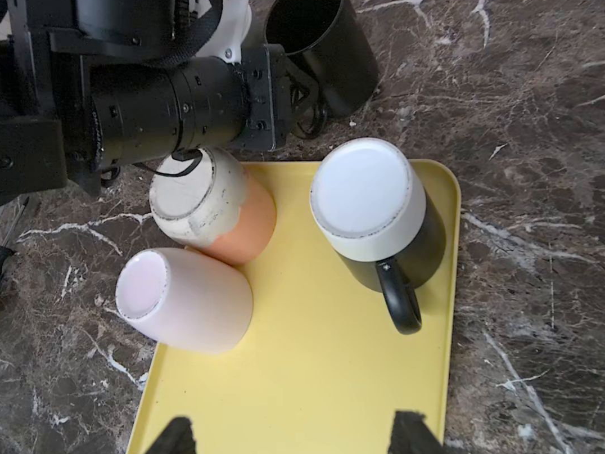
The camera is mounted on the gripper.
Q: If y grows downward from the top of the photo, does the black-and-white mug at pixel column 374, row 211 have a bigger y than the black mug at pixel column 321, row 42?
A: yes
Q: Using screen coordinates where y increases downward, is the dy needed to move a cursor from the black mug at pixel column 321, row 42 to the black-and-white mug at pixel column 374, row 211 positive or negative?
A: positive
